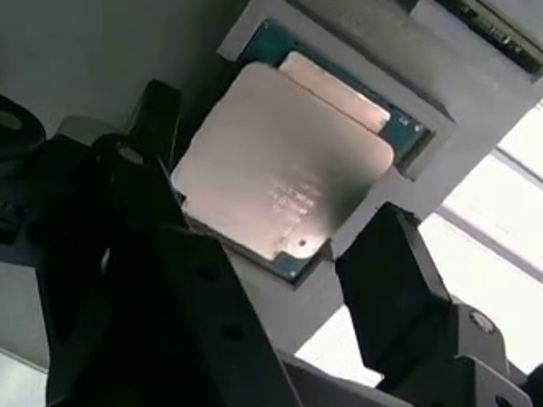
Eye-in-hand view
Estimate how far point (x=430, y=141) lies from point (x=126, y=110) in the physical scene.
About 3 inches.
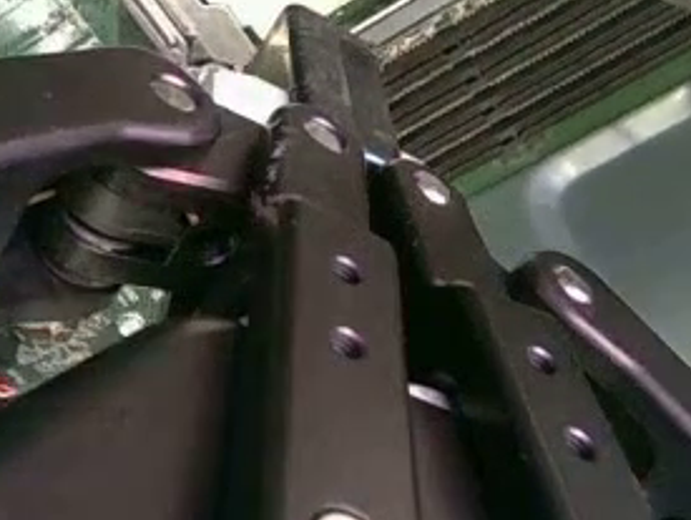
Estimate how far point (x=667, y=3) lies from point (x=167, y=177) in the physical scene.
About 7 inches.
